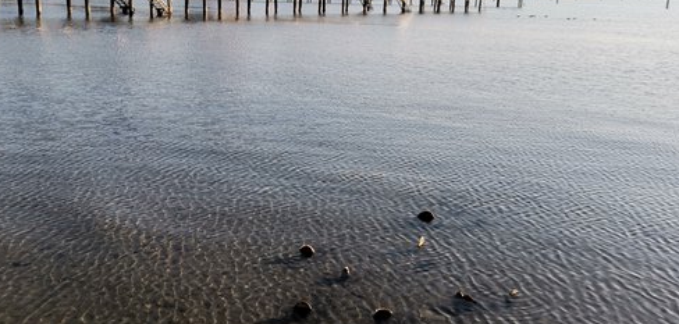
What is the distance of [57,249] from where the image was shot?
12.6 m

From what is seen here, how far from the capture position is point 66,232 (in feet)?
43.8

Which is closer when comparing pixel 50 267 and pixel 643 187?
pixel 50 267

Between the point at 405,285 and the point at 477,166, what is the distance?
8.27 metres

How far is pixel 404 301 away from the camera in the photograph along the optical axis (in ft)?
37.4

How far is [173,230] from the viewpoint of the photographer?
13.9 m

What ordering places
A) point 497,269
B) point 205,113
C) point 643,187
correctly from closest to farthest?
point 497,269, point 643,187, point 205,113

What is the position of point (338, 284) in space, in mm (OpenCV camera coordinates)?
(-15, 2200, 11882)

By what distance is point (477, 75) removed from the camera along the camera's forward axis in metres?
37.9

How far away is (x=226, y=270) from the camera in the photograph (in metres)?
12.2

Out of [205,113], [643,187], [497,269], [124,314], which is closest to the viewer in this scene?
[124,314]

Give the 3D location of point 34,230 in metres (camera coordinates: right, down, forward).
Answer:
(-6.29, 1.40, 13.38)

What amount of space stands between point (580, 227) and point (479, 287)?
4.35 meters

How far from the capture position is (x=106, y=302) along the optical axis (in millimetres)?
10723

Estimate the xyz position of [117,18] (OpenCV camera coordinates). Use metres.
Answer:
(-24.01, -15.49, 71.26)

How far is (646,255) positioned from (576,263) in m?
1.70

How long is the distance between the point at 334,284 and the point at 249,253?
6.73 feet

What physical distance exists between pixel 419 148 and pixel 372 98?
8.85 m

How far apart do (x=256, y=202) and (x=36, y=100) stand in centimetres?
1389

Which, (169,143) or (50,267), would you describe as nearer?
(50,267)

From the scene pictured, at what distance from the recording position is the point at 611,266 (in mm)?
13214

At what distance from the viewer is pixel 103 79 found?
101ft

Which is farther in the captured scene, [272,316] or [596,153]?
[596,153]
